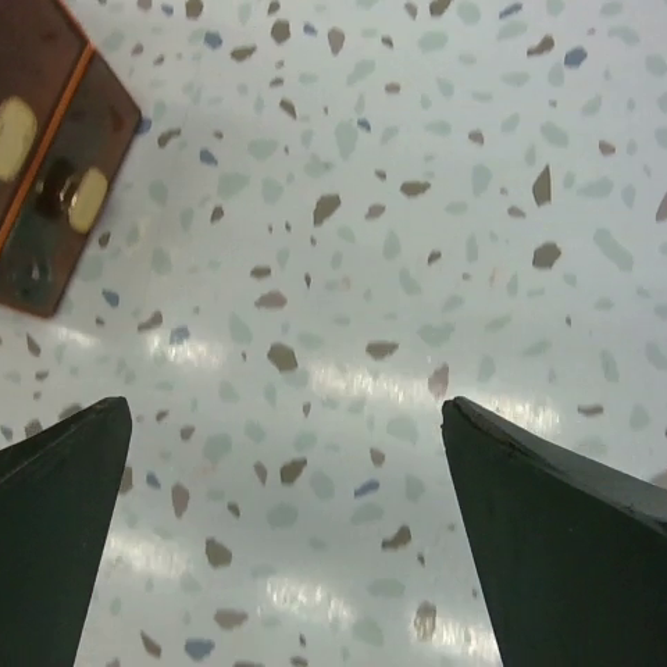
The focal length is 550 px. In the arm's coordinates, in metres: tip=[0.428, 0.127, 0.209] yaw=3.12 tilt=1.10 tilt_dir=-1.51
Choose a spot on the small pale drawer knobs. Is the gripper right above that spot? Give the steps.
Small pale drawer knobs: pixel (10, 139)
Going straight down, the gripper lands at: (335, 438)
Offset right in the image ≈ -0.157 m
Offset up in the image ≈ 0.148 m
Image right, in the arm's axes = (cos(yaw), sin(yaw)) = (cos(3.12), sin(3.12)) = (-1.000, 0.022)
Image up, in the arm's axes = (-sin(yaw), cos(yaw)) = (-0.022, -1.000)
Move = offset right · image right + offset up · image up = -0.157 · (-1.000, 0.022) + 0.148 · (-0.022, -1.000) = (0.154, -0.151) m
Target = tip + move = (0.428, 0.127) + (0.154, -0.151) = (0.582, -0.024) m
Length of the move = √(0.154² + (-0.151)²) = 0.216 m
Lined up (within 0.02 m)? 0.216 ≥ 0.02, so no
